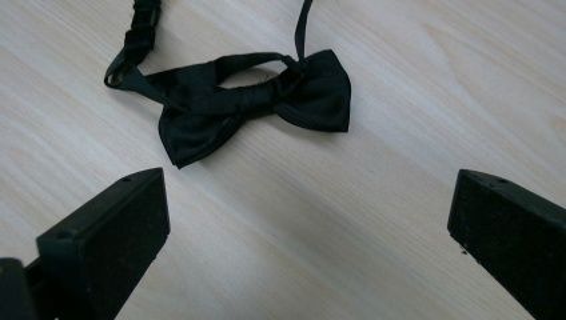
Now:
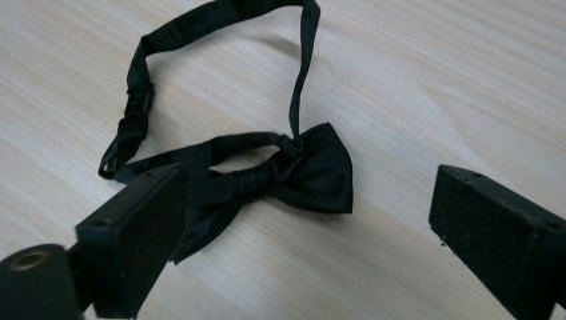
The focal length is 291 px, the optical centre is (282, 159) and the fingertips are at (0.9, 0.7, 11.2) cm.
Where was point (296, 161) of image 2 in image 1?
[299, 79]
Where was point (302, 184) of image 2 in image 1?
[302, 104]
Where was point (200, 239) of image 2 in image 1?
[202, 148]
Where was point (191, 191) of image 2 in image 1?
[195, 104]
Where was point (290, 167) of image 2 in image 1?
[293, 84]
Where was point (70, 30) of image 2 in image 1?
out of view
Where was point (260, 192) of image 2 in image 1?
[263, 107]
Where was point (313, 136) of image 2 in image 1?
[315, 60]
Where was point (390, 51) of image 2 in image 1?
out of view
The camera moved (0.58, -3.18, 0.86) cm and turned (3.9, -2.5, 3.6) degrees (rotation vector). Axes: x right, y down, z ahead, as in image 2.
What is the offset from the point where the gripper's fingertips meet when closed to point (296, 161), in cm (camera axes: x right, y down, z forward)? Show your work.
In image 1: (299, 79)
Lens distortion: small
Without the rotation = (299, 79) rotated by (-3.9, 2.5, -3.6) degrees = (307, 98)
Disparity in y = 98 − 161 = -63 px
Pixels from centre = 98 − 159 = -61 px
Depth = (focal length × move down − pixels from centre × move ahead) / disparity = (291 × (-3.18) − (-61) × 0.86) / (-63) = (-925.38 − (-52.46)) / (-63) = -872.92 / (-63) = 13.9 cm
Right of the camera = (x − centre x) × depth / focal length = (296 − 282) × 13.9 / 291 = 0.7 cm
Down from the camera = (y − centre y) × depth / focal length = (161 − 159) × 13.9 / 291 = 0.1 cm
From the fingertips = (right, down, depth) − fingertips = (0.7, 0.1, 13.9) − (0.9, 0.7, 11.2) = (-0.2, -0.6, 2.7) cm
Between the fingers? no
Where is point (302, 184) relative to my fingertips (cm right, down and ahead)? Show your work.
In image 1: (302, 104)
Lens distortion: small
Without the rotation = (302, 104) rotated by (-3.9, 2.5, -3.6) degrees = (312, 123)
Disparity in y = 123 − 184 = -61 px
Pixels from centre = 123 − 159 = -36 px
Depth = (focal length × move down − pixels from centre × move ahead) / disparity = (291 × (-3.18) − (-36) × 0.86) / (-61) = (-925.38 − (-30.96)) / (-61) = -894.42 / (-61) = 14.7 cm
Right of the camera = (x − centre x) × depth / focal length = (302 − 282) × 14.7 / 291 = 1.0 cm
Down from the camera = (y − centre y) × depth / focal length = (184 − 159) × 14.7 / 291 = 1.3 cm
From the fingertips = (right, down, depth) − fingertips = (1.0, 1.3, 14.7) − (0.9, 0.7, 11.2) = (0.1, 0.6, 3.5) cm
Between the fingers? no
